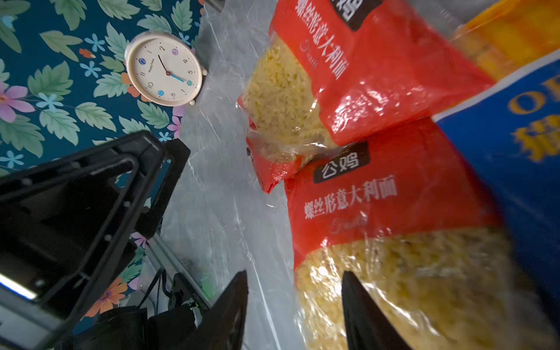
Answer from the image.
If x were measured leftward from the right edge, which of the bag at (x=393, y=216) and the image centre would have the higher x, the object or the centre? the centre
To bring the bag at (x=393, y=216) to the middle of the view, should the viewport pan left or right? right
